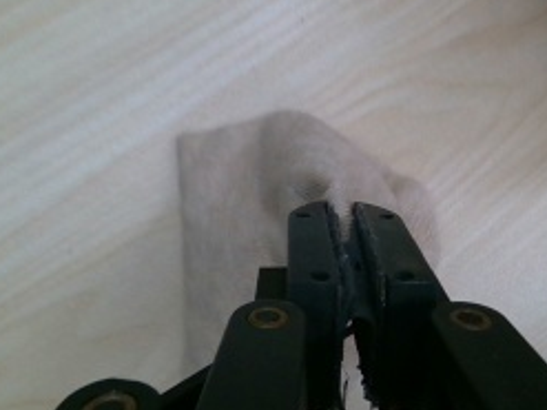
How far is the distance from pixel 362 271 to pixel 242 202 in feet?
0.237

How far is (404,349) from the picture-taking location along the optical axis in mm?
79

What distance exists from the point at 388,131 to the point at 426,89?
0.065 ft

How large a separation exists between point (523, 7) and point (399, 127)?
6.2cm

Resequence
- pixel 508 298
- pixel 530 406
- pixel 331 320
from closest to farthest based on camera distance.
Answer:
pixel 530 406 → pixel 331 320 → pixel 508 298

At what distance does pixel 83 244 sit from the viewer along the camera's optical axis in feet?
0.526

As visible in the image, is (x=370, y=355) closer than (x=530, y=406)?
No

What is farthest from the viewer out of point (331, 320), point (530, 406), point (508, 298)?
point (508, 298)

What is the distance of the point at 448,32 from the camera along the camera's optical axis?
165 millimetres

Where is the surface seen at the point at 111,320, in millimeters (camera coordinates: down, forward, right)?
(38, 158, -52)

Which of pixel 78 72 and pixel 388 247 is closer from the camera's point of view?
pixel 388 247

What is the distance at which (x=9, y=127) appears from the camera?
16.4cm

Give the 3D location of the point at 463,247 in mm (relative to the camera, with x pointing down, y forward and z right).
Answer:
(14, 159, 64)

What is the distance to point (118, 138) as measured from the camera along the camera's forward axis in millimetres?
163

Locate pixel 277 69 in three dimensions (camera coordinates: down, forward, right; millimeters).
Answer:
(-46, 165, 2)

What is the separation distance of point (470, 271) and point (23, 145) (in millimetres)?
155

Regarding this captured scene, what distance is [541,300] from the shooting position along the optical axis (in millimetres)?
157

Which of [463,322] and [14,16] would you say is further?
[14,16]

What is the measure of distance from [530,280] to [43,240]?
0.534ft

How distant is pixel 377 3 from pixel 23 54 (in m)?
0.121

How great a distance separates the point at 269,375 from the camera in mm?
61

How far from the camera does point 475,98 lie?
0.163 meters

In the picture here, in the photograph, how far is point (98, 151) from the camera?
0.163 meters
